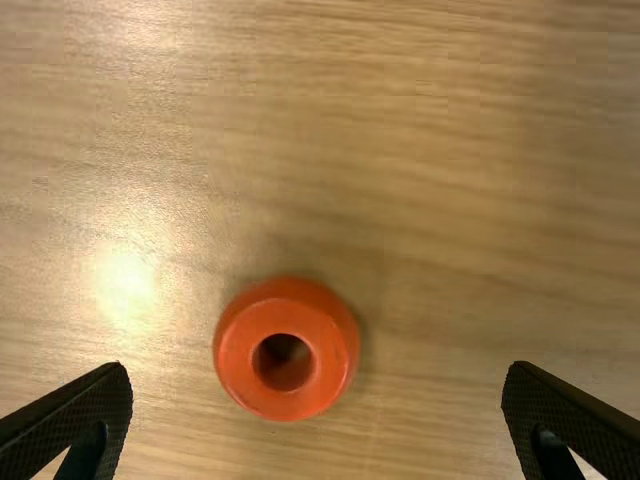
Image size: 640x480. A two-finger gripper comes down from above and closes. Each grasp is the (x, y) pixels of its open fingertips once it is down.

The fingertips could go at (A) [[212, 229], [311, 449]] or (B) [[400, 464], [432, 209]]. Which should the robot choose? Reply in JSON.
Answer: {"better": "A", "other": "misses"}

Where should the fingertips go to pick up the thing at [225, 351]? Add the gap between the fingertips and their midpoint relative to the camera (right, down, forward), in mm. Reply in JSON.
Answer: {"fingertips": [[188, 309], [389, 360]], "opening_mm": 66, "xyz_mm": [-8, 30, 123]}

